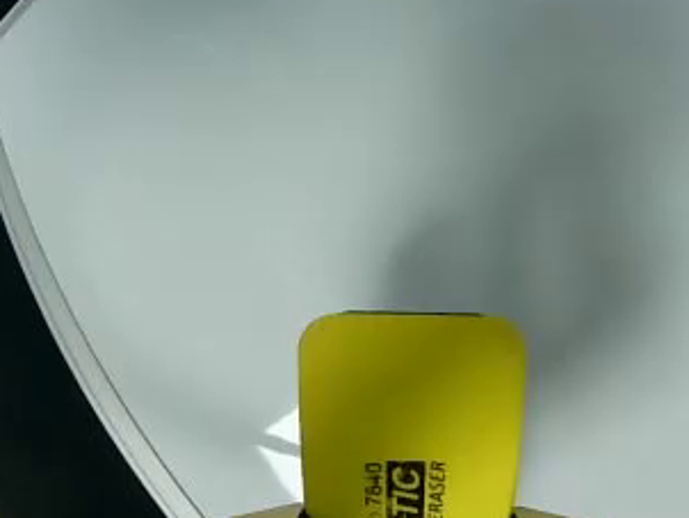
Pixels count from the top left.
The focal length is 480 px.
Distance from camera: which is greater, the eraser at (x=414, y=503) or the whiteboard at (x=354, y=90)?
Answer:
Farther: the whiteboard
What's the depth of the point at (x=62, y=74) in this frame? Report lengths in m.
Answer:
It's about 0.206 m away.
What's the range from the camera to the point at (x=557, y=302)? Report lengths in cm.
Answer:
Maybe 16.1 cm.
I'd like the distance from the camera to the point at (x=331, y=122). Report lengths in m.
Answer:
The point at (x=331, y=122) sits about 0.178 m away.
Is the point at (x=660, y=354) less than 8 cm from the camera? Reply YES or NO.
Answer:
NO.
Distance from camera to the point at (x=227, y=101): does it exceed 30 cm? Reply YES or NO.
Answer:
NO.
